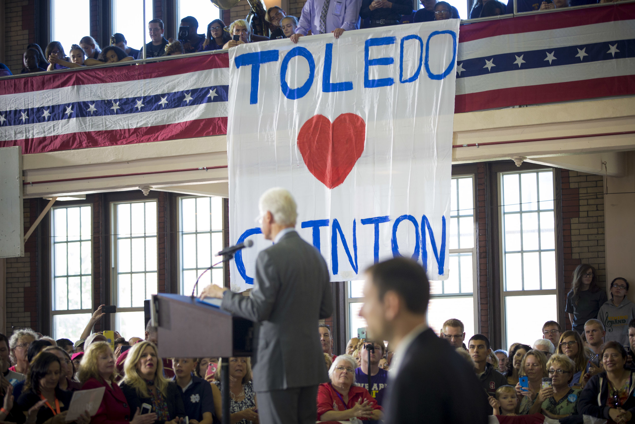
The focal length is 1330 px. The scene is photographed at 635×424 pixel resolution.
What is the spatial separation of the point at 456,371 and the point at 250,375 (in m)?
6.92

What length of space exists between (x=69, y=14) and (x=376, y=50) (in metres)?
11.0

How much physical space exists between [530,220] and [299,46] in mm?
5879

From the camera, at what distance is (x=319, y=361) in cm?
593

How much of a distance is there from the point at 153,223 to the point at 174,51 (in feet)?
19.5

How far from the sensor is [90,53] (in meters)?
17.5

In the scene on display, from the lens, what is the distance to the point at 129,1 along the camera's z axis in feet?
73.0

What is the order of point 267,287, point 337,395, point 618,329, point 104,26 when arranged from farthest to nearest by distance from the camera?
point 104,26, point 618,329, point 337,395, point 267,287

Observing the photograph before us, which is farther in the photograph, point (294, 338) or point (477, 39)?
point (477, 39)

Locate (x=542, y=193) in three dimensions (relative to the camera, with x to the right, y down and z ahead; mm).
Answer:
(3040, -247, 17984)

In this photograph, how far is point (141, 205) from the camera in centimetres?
2170

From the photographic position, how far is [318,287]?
19.5 ft

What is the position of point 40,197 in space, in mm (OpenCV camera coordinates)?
(-4359, -224, 20937)

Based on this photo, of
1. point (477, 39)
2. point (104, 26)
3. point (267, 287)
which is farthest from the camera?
point (104, 26)

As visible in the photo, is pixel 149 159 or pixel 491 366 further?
pixel 149 159

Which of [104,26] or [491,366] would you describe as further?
[104,26]

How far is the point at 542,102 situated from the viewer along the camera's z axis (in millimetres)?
12102

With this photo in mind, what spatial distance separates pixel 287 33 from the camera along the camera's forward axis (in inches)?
560

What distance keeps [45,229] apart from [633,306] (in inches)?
419

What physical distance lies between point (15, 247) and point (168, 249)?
19.9 ft

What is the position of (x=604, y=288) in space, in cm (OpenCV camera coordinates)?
(355, 95, 1650)

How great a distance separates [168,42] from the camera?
55.4ft

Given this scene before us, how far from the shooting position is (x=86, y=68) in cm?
1507
